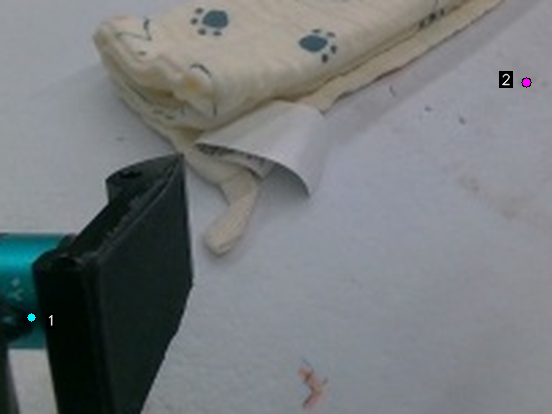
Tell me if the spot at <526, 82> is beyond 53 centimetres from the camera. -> no
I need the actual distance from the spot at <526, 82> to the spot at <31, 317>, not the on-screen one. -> Best guess: 22.3 centimetres.
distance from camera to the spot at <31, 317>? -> Approximately 7.9 centimetres.
